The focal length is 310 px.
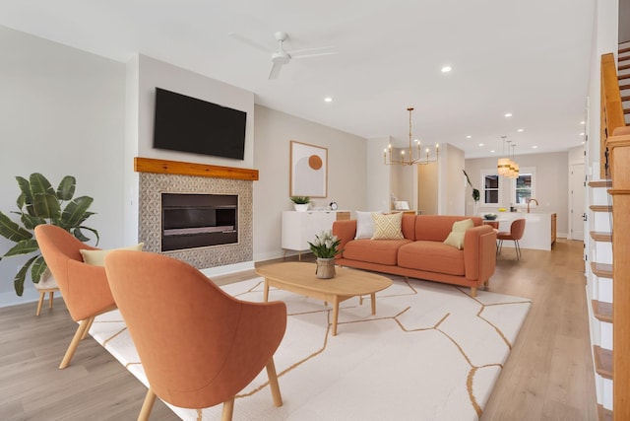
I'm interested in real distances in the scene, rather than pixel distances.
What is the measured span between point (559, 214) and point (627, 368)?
10.8m

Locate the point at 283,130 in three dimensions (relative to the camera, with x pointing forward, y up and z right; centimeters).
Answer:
(599, 153, -59)

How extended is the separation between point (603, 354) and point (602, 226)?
2.43ft

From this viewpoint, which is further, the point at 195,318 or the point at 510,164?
the point at 510,164

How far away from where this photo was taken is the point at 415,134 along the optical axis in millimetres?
7578

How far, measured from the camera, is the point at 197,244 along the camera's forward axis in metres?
4.37

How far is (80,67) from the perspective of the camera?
365 centimetres

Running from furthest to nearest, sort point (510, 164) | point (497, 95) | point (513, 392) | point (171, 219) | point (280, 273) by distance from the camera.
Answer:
1. point (510, 164)
2. point (497, 95)
3. point (171, 219)
4. point (280, 273)
5. point (513, 392)

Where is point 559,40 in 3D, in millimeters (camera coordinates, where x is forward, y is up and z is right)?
(3322, 1801, 2602)

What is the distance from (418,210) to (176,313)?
9158 millimetres

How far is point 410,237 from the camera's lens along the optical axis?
4.66 m

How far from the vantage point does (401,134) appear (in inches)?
298

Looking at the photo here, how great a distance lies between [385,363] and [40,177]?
3.52 meters

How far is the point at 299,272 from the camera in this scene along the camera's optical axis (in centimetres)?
301

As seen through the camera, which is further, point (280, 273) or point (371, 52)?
point (371, 52)

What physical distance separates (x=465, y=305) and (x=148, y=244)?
3.65 metres

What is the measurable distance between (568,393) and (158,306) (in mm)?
2137

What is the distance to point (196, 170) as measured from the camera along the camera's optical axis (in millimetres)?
4215

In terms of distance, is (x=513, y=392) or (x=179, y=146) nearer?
(x=513, y=392)

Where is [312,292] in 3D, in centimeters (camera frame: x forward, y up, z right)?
(258, -68, -2)

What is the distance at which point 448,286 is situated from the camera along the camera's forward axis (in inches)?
154

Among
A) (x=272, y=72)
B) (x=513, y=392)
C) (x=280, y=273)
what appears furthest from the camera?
(x=272, y=72)

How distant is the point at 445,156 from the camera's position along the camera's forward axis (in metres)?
8.55
